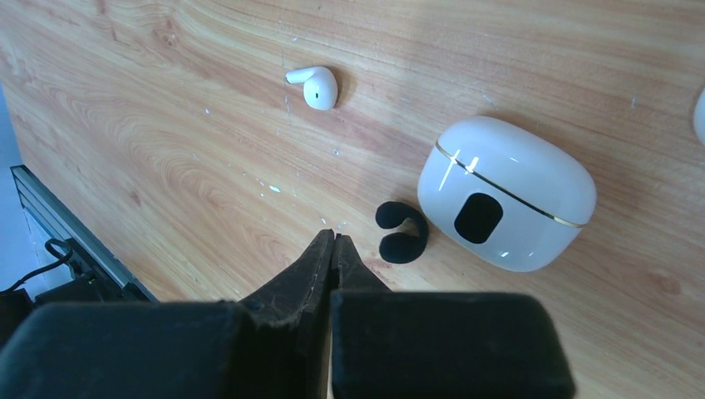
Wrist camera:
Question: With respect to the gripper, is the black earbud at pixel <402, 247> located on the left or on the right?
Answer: Right for the black earbud at pixel <402, 247>.

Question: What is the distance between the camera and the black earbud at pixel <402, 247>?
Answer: It's about 15.5 cm away.

